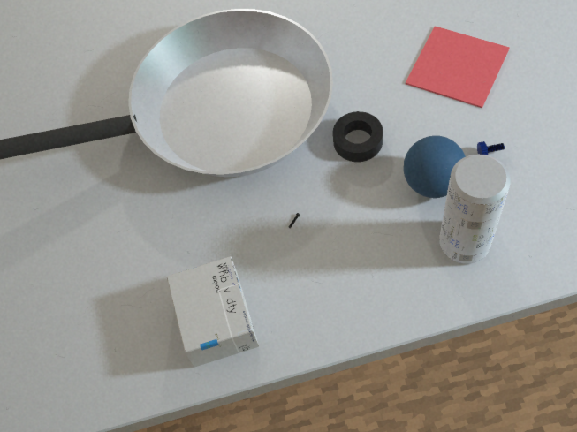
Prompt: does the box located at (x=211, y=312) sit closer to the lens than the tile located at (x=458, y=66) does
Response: Yep.

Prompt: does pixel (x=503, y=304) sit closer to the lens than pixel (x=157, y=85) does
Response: Yep.

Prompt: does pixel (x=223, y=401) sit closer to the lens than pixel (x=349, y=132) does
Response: Yep.

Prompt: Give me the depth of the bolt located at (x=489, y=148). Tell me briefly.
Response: 33.2 inches.

